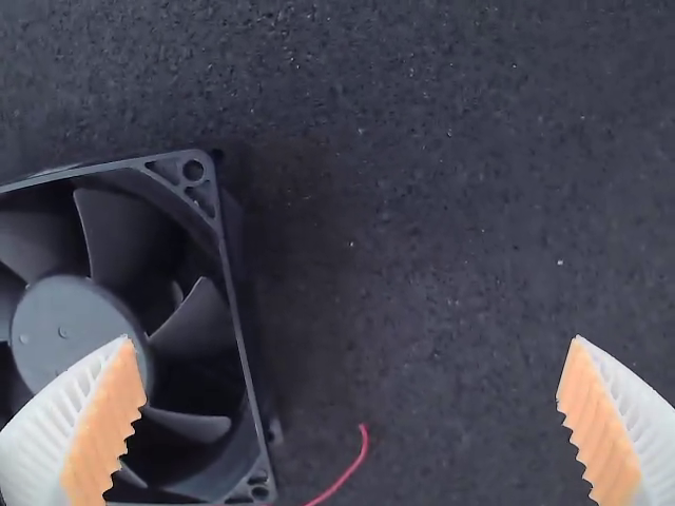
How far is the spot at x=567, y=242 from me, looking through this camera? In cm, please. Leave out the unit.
15.8
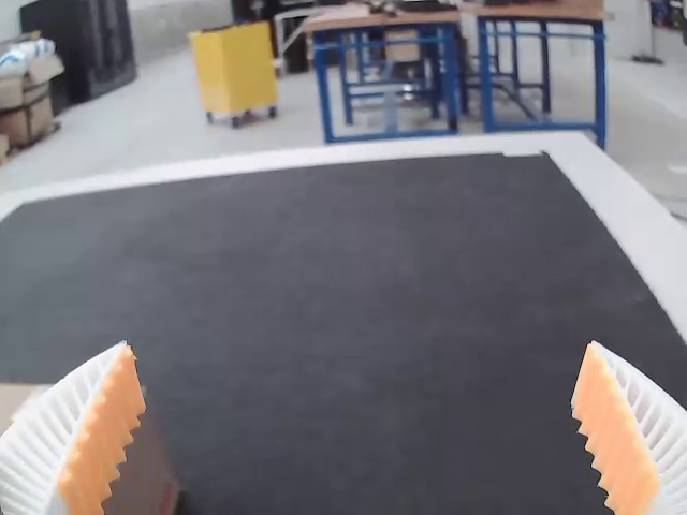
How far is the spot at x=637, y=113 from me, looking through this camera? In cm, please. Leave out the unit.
467.0
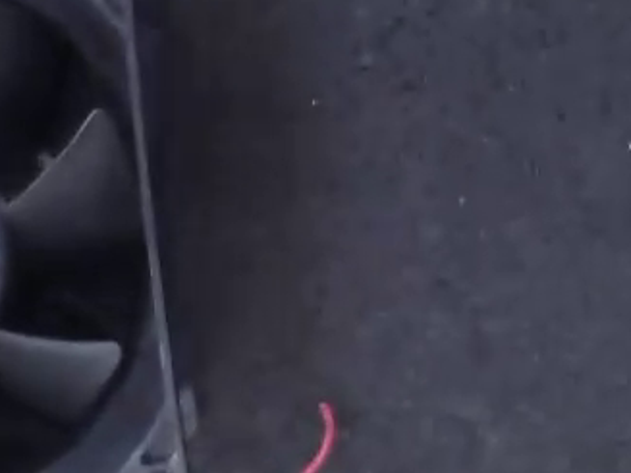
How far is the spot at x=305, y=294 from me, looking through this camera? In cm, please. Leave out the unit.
19.6
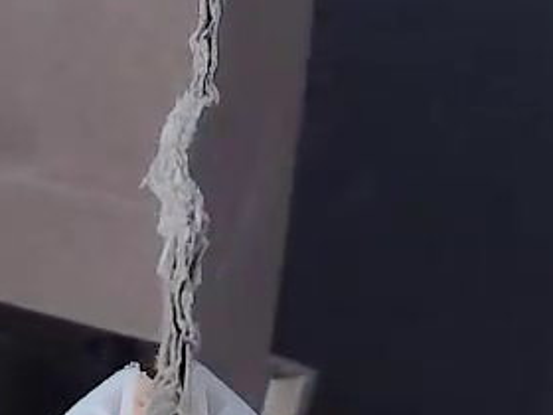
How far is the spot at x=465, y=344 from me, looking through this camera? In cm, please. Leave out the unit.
28.2
